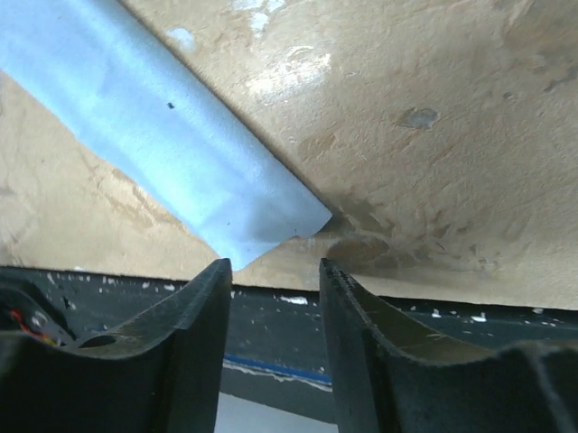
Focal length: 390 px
What's the distance from my viewpoint to point (295, 252)? 15.5cm
quick q: point (272, 322) farther from cam than point (510, 152)? Write 1 for yes and 0 for no. 1
Determine the distance from point (409, 25) to point (573, 191). 5.7cm
